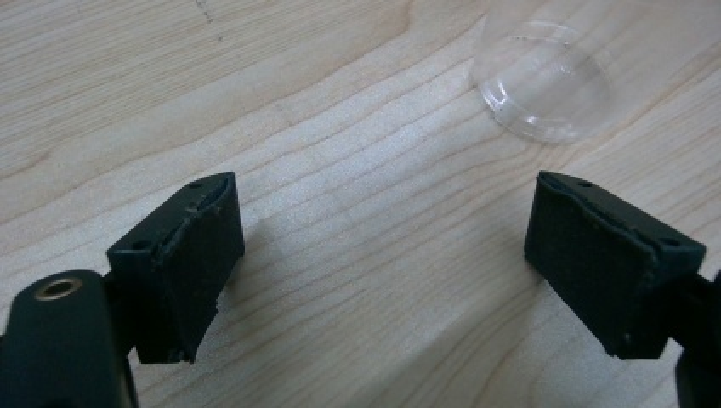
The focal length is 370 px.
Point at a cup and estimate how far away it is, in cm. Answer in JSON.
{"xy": [579, 56], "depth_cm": 13.2}
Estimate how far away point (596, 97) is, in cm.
12.5
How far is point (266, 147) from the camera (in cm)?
11.4
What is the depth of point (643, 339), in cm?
6.1
